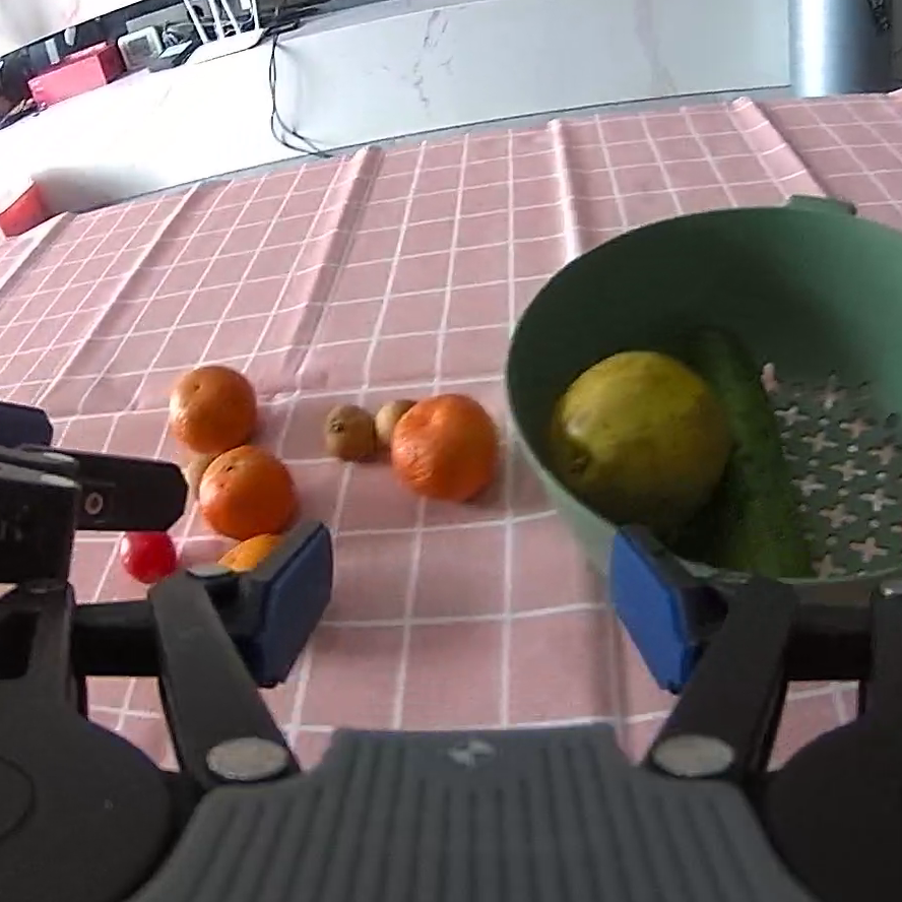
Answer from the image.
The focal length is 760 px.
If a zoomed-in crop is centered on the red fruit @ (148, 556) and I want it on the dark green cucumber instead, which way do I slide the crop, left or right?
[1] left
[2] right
2
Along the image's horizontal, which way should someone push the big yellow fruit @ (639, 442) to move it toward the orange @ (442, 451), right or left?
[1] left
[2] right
1
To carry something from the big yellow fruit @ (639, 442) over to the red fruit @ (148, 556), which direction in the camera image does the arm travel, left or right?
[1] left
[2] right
1
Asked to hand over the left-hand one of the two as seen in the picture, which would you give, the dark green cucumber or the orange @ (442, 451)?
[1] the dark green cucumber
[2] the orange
2
